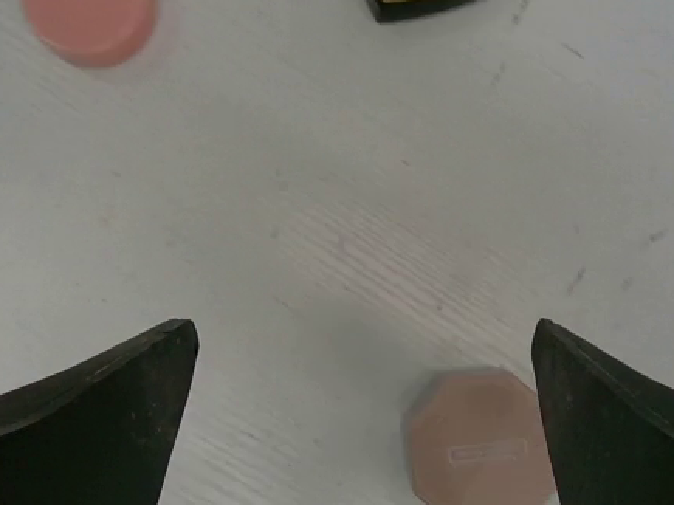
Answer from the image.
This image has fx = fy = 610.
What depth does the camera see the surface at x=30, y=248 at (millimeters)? It's about 285 millimeters away.
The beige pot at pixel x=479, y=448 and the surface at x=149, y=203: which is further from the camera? My answer is the surface at x=149, y=203.
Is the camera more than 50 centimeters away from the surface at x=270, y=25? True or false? False.
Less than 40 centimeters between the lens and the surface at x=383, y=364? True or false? True.
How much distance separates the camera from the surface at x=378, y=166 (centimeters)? That's 28.3 centimeters.
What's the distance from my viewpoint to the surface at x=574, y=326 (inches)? That's 10.7 inches.
